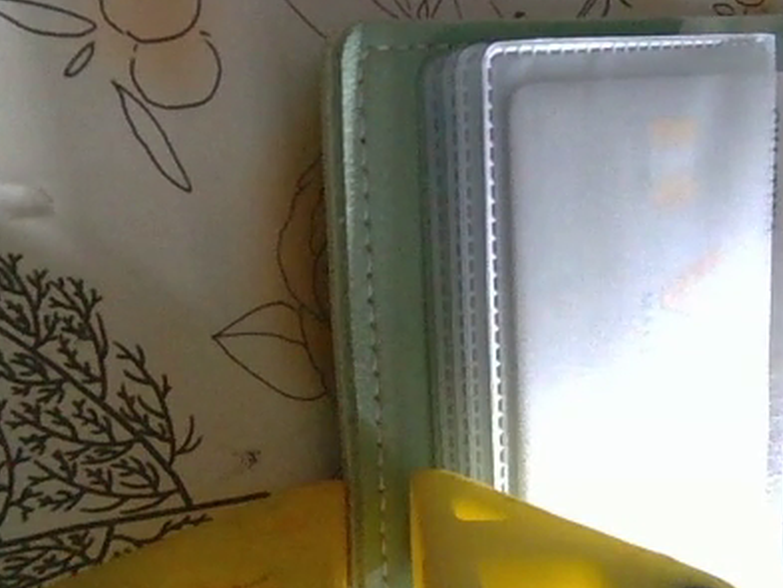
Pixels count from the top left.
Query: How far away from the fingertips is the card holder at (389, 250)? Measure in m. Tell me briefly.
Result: 0.032 m in a straight line.
